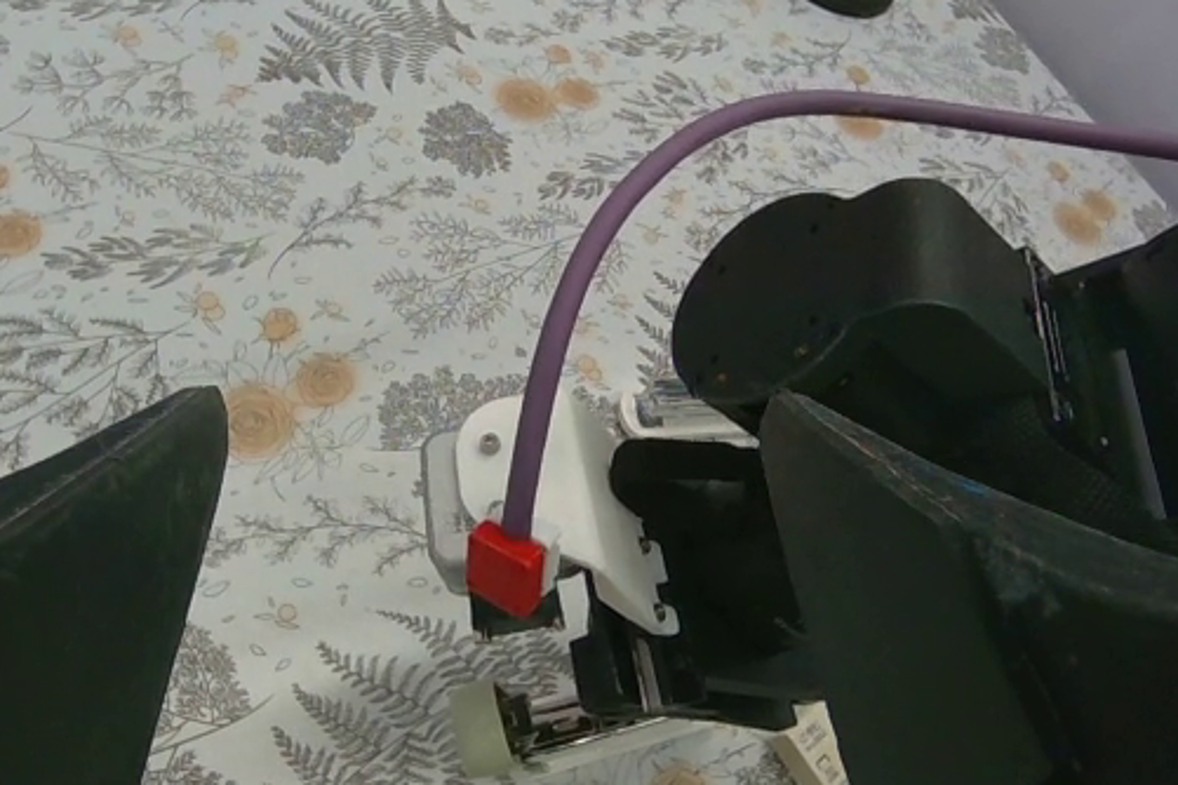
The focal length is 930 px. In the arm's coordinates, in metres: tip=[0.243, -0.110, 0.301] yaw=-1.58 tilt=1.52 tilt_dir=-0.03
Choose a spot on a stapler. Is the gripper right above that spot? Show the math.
Stapler: pixel (558, 727)
Where the gripper would land: (317, 749)
Gap right in the picture ≈ 0.089 m
Gap up in the picture ≈ 0.006 m
Picture right, in the arm's axes = (cos(yaw), sin(yaw)) = (cos(-1.58), sin(-1.58)) = (-0.009, -1.000)
Picture up, in the arm's axes = (-sin(yaw), cos(yaw)) = (1.000, -0.009)
Move = gap right * picture right + gap up * picture up = 0.089 * (-0.009, -1.000) + 0.006 * (1.000, -0.009) = (0.005, -0.089) m
Target = tip + move = (0.243, -0.110) + (0.005, -0.089) = (0.248, -0.199) m
Distance to move = sqrt(0.005^2 + (-0.089)^2) = 0.089 m
Lined up (within 0.02 m)? 0.089 >= 0.02, so no
